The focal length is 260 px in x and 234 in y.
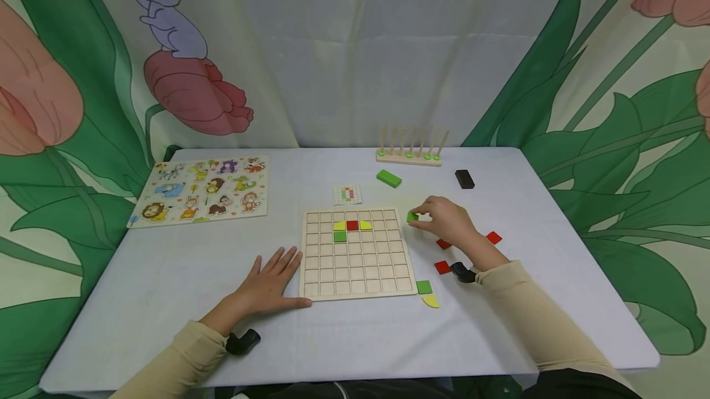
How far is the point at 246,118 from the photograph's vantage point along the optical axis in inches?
25.39

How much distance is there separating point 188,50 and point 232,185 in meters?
0.320

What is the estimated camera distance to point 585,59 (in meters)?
0.545

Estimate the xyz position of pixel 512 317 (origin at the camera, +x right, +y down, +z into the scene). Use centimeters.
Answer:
(23.2, 18.7, 37.2)

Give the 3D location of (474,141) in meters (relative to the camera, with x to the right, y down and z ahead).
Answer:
(0.364, -0.190, 0.767)

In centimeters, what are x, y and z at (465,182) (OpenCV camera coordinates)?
(29.6, -5.0, 67.4)

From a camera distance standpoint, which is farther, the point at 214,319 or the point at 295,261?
the point at 295,261

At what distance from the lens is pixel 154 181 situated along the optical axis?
0.654m

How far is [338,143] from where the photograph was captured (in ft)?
2.536

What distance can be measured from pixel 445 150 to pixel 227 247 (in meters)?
0.650

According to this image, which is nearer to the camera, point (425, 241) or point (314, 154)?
point (425, 241)

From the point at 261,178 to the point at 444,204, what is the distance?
0.458m

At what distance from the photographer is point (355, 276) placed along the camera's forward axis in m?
0.507

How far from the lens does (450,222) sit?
0.434m

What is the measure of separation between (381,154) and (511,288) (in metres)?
0.476

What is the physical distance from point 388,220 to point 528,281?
0.948ft

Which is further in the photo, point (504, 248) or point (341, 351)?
point (504, 248)

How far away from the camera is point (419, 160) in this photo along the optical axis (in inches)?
28.68

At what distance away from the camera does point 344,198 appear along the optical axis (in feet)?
2.096

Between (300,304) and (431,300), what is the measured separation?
0.242 meters

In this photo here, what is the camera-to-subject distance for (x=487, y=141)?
2.502ft

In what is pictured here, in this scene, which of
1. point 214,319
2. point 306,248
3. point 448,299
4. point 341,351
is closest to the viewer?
point 214,319

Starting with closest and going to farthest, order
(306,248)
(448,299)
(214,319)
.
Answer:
1. (214,319)
2. (448,299)
3. (306,248)
